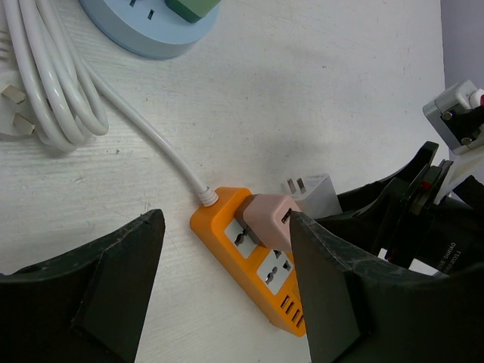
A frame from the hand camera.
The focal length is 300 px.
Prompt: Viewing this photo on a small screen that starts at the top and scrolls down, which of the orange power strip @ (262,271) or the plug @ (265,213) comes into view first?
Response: The plug.

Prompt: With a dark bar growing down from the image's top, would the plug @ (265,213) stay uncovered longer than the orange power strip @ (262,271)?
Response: No.

